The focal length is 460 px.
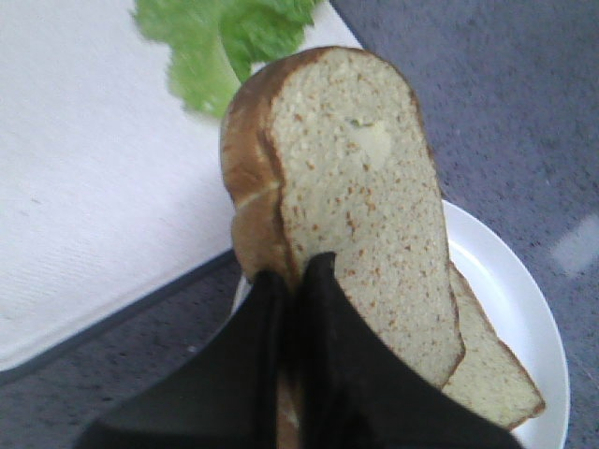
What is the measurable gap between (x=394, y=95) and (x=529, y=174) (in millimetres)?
219

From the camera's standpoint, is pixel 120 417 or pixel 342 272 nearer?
pixel 120 417

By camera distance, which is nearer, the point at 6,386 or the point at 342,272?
the point at 342,272

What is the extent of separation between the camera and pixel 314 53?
0.420ft

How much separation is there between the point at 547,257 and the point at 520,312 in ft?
0.17

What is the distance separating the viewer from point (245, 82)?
133 millimetres

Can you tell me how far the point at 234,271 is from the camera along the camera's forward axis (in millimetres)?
258

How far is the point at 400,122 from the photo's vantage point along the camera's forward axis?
0.15 m

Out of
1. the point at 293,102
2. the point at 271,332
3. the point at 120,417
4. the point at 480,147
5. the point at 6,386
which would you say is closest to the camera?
the point at 120,417

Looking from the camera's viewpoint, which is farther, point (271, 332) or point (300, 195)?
point (300, 195)

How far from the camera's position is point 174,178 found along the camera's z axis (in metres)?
0.27

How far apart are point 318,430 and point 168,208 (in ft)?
0.65

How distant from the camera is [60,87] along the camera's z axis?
277mm

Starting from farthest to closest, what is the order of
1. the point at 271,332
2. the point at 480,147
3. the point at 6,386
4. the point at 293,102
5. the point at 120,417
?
the point at 480,147
the point at 6,386
the point at 293,102
the point at 271,332
the point at 120,417

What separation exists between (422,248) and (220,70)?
180mm

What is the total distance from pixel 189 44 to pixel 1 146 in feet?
0.40

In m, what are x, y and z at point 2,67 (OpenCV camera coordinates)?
(-0.177, -0.081, 0.274)

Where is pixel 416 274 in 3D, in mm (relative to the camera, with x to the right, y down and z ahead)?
(40, 24, 158)

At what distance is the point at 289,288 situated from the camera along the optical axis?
119mm

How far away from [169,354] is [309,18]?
0.766 feet

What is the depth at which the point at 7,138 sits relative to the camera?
25.8cm

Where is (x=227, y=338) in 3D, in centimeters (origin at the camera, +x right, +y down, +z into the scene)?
(-1.3, 2.5, 8.6)

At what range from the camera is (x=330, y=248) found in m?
0.13
